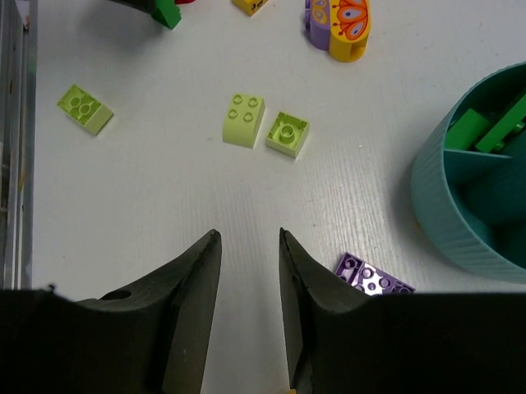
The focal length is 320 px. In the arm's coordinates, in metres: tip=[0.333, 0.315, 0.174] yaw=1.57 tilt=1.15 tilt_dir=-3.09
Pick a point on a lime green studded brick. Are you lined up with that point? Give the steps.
Lime green studded brick: at (83, 108)
Going straight down, the gripper lands at: (273, 262)
Offset right in the picture ≈ -0.203 m
Offset up in the picture ≈ 0.160 m
Picture right, in the arm's axes = (cos(yaw), sin(yaw)) = (cos(1.57), sin(1.57)) = (0.001, 1.000)
Picture up, in the arm's axes = (-sin(yaw), cos(yaw)) = (-1.000, 0.001)
Move = offset right × picture right + offset up × picture up = -0.203 × (0.001, 1.000) + 0.160 × (-1.000, 0.001) = (-0.160, -0.203) m
Goal = tip + move = (0.333, 0.315) + (-0.160, -0.203) = (0.173, 0.112) m
Length of the move = √((-0.160)² + (-0.203)²) = 0.258 m
Lined up (within 0.02 m)? 0.258 ≥ 0.02, so no
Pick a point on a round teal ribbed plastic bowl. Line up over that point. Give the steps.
Round teal ribbed plastic bowl: at (461, 238)
Going straight down, the gripper lands at: (273, 262)
Offset right in the picture ≈ 0.129 m
Offset up in the picture ≈ 0.009 m
Picture right, in the arm's axes = (cos(yaw), sin(yaw)) = (cos(1.57), sin(1.57)) = (0.001, 1.000)
Picture up, in the arm's axes = (-sin(yaw), cos(yaw)) = (-1.000, 0.001)
Move = offset right × picture right + offset up × picture up = 0.129 × (0.001, 1.000) + 0.009 × (-1.000, 0.001) = (-0.009, 0.129) m
Goal = tip + move = (0.333, 0.315) + (-0.009, 0.129) = (0.324, 0.444) m
Length of the move = √((-0.009)² + 0.129²) = 0.129 m
Lined up already (within 0.02 m)? 0.129 ≥ 0.02, so no
